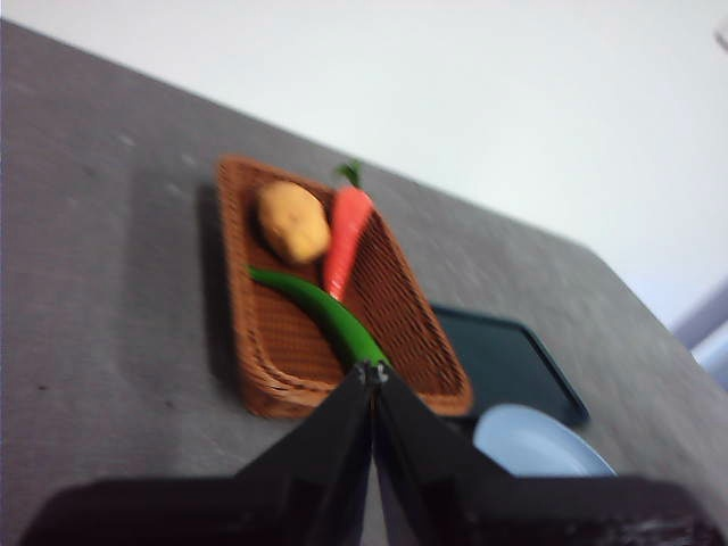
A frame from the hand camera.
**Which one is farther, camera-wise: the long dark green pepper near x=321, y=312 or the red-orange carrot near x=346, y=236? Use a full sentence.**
In terms of distance to the camera, between the long dark green pepper near x=321, y=312 and the red-orange carrot near x=346, y=236 the larger belongs to the red-orange carrot.

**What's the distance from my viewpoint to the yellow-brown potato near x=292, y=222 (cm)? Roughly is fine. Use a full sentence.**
Seen from the camera, the yellow-brown potato near x=292, y=222 lies at a depth of 47cm.

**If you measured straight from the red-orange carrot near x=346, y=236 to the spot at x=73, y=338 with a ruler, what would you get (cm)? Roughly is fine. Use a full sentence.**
Going straight from the red-orange carrot near x=346, y=236 to the spot at x=73, y=338 covers 26cm.

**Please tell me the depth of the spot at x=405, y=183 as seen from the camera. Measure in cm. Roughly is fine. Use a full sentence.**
The distance between the lens and the spot at x=405, y=183 is 89cm.

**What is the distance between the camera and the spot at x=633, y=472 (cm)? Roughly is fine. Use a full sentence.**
The distance between the lens and the spot at x=633, y=472 is 57cm.

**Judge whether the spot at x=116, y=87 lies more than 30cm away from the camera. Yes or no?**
yes

